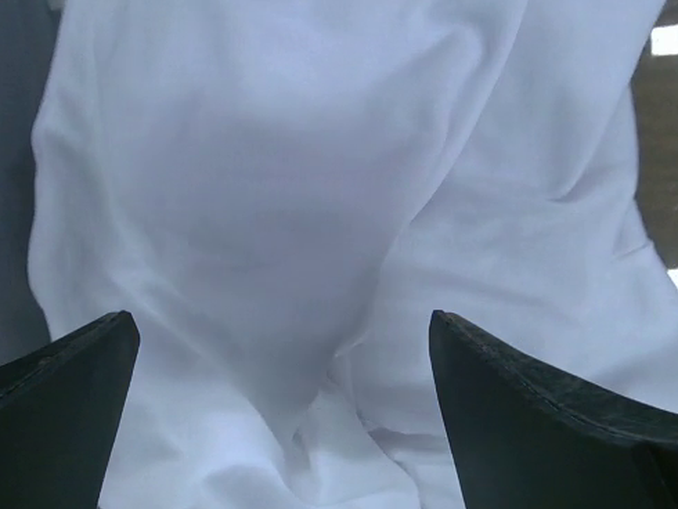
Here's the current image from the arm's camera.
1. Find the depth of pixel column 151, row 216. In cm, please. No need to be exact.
19 centimeters.
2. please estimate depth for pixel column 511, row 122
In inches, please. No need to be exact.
6 inches.
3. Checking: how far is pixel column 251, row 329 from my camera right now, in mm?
200 millimeters.
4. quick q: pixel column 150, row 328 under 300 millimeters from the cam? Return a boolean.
True
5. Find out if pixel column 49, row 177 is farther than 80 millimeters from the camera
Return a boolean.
True
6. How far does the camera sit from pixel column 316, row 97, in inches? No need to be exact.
6 inches.
